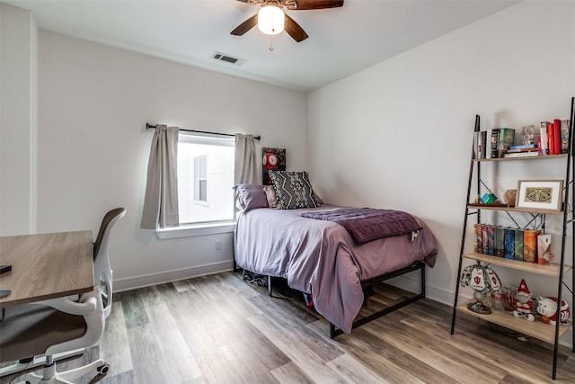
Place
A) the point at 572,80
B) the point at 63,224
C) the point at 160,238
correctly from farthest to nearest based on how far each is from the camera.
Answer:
the point at 160,238 → the point at 63,224 → the point at 572,80

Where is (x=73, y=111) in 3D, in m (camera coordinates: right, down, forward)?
(-2.12, -0.80, 2.74)

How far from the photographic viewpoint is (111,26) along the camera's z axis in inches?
100

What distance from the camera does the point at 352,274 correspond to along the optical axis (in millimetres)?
1943

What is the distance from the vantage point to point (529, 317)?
1.94m

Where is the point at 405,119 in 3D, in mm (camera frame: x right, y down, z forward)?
(1295, -798, 3037)

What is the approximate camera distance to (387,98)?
321cm

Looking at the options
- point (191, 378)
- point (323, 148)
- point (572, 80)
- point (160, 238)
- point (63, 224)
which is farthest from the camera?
point (323, 148)

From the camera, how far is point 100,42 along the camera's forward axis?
9.33 feet

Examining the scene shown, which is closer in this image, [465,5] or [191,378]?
[191,378]

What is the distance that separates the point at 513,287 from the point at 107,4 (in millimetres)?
4004

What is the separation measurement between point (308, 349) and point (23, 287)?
1.62m

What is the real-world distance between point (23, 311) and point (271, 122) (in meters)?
3.33

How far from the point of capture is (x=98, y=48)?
2.86 m

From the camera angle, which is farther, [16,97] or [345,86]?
[345,86]

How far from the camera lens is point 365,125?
349 cm

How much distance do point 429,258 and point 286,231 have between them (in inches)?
57.9

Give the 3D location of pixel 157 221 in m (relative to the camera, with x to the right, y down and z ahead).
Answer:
(-1.45, 0.33, 3.10)

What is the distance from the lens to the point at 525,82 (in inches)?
86.2

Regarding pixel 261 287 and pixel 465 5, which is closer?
pixel 465 5

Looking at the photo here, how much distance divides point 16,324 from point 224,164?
2.74m

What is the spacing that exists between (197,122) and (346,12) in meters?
2.06

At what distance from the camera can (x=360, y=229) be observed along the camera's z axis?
219 centimetres
